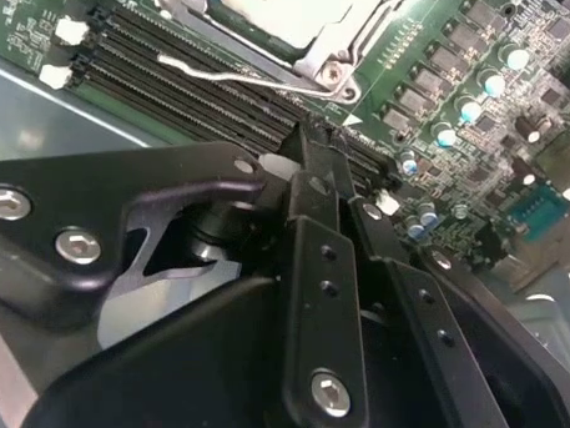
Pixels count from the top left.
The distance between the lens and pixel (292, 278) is 8cm.
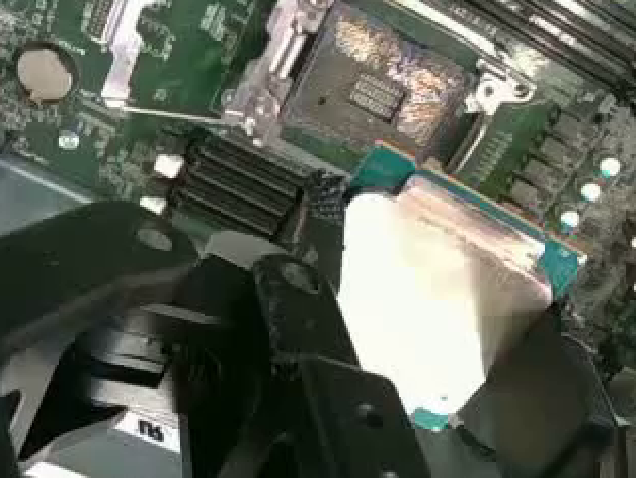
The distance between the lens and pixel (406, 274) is 15cm.
